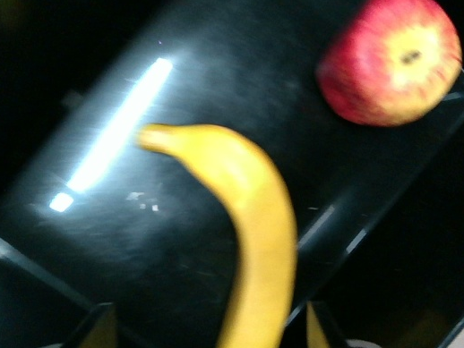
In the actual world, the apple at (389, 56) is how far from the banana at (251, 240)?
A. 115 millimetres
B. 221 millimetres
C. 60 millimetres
A. 115 millimetres
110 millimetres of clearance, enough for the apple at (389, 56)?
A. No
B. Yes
B. Yes
